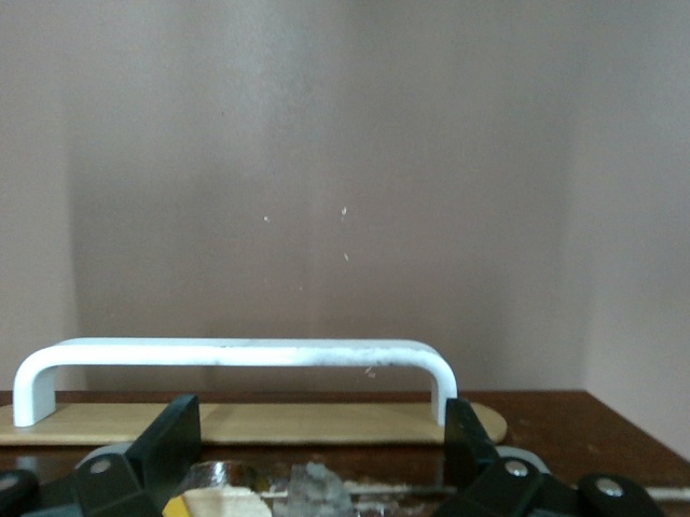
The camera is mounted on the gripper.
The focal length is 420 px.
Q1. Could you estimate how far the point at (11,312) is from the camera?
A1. 30.3 cm

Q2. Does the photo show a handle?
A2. Yep

